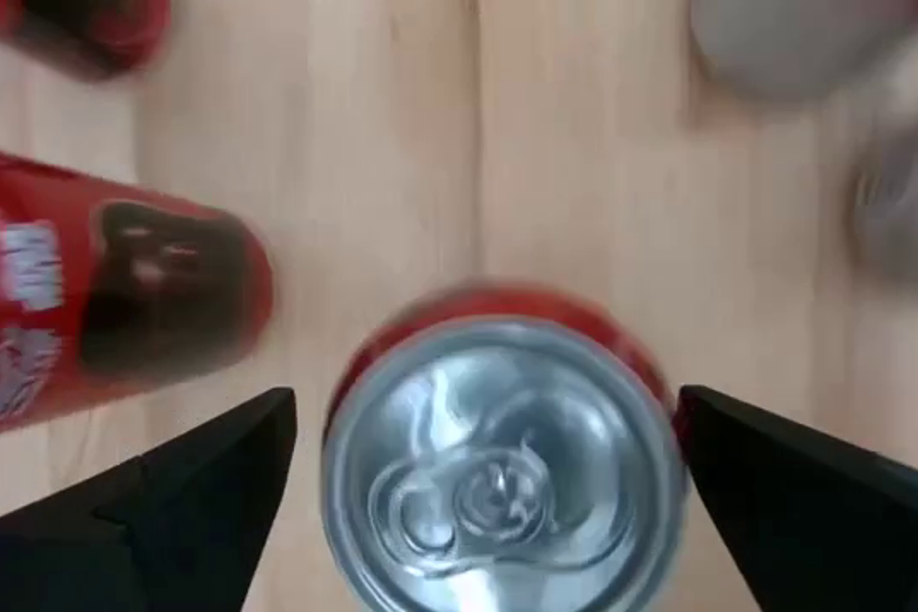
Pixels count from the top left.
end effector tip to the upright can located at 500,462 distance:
2.4 centimeters
